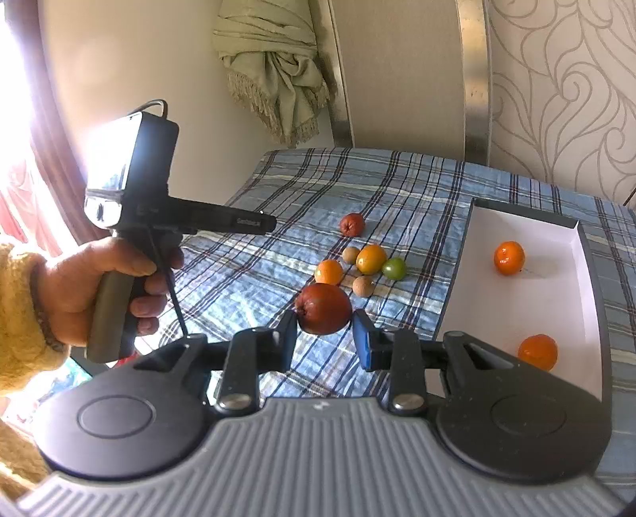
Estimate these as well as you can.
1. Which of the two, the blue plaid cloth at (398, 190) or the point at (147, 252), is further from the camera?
the blue plaid cloth at (398, 190)
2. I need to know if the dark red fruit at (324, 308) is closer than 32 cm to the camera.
yes
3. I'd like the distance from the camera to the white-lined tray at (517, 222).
35.0 cm
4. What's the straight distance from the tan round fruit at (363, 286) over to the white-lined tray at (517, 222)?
24.4 cm
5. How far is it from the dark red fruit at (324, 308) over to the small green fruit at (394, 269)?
21.5 cm
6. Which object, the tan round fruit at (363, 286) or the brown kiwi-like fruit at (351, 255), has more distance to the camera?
the brown kiwi-like fruit
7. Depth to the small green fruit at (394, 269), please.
32.9 cm
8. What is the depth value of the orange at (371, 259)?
34.0 cm
